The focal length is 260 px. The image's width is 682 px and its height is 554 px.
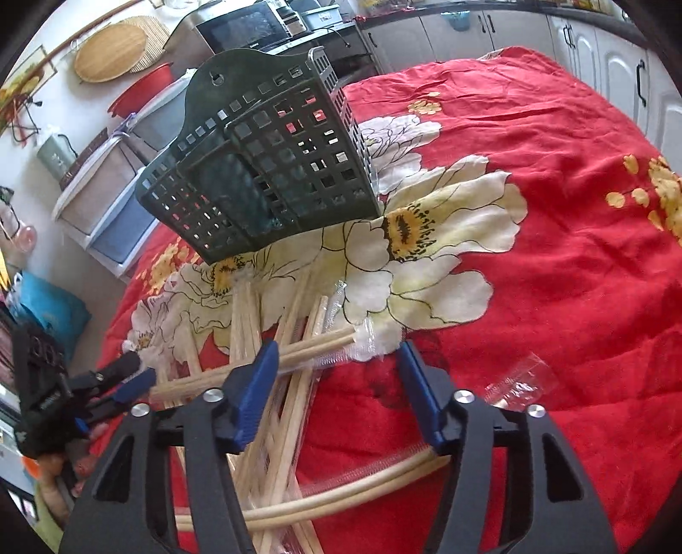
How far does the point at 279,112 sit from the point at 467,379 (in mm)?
162

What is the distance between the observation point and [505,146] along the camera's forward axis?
153mm

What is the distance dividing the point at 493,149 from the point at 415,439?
0.657ft

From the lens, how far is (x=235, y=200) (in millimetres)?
174

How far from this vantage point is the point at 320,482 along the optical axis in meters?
0.096

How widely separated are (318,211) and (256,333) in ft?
0.302

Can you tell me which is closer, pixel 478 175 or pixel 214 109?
pixel 478 175

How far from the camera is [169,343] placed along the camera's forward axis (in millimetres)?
204

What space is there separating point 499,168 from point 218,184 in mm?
194

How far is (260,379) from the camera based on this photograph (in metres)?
0.091

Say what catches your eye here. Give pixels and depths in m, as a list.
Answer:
- wrapped chopsticks [294,375]: 0.128 m
- red cloth [554,264]: 0.101 m
- dark perforated utensil basket [264,171]: 0.151 m

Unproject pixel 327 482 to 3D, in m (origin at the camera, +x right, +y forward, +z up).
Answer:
(-0.005, 0.095, -0.093)

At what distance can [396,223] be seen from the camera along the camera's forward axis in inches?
6.06

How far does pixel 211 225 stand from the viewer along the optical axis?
193mm

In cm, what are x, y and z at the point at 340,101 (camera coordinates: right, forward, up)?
(0.1, 13.5, 11.1)

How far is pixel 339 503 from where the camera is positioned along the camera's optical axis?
77mm

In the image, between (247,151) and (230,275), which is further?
(230,275)

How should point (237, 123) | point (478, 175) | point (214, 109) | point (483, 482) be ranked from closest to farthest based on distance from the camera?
point (483, 482) < point (237, 123) < point (478, 175) < point (214, 109)
